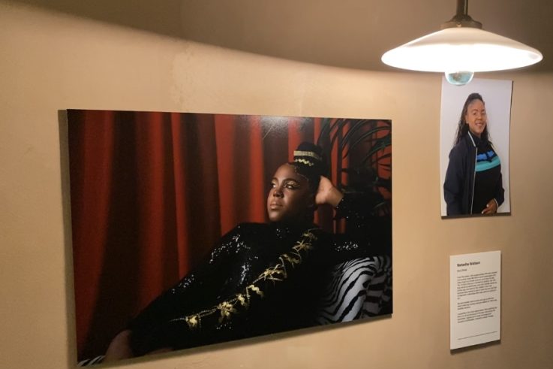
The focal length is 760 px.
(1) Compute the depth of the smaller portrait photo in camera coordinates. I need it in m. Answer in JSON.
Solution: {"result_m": 2.35}
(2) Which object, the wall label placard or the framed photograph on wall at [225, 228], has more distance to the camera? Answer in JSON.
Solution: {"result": "wall label placard"}
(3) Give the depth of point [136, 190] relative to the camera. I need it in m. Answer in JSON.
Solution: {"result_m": 1.85}
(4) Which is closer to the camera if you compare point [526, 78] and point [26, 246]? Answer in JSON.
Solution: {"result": "point [26, 246]"}
